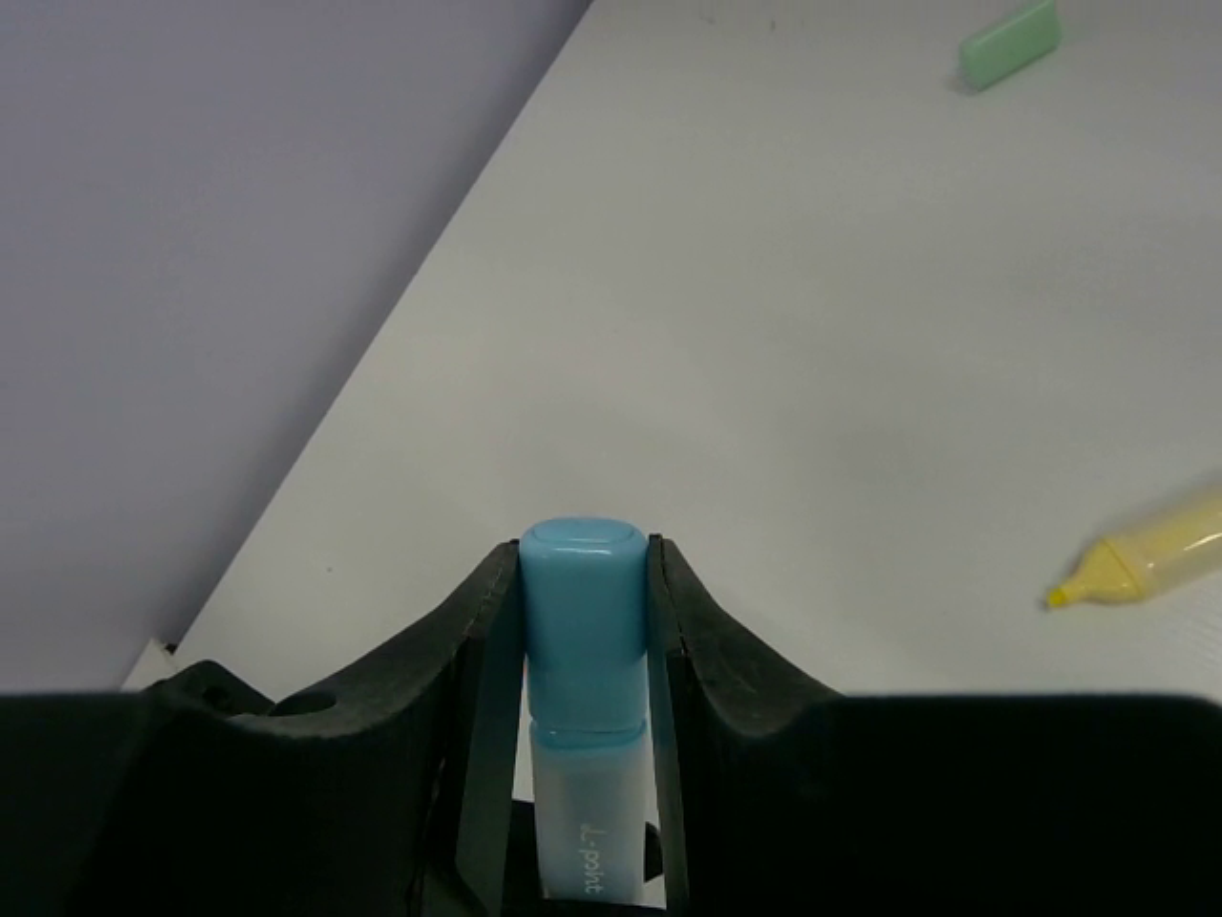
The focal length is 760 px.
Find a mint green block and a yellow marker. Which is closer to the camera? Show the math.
Mint green block: at (1007, 42), depth ≈ 34.3 cm
Yellow marker: at (1146, 554), depth ≈ 24.1 cm
Depths: 24.1 < 34.3
Answer: yellow marker
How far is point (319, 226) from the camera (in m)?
0.510
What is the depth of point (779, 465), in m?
0.336
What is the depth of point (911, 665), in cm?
27.6
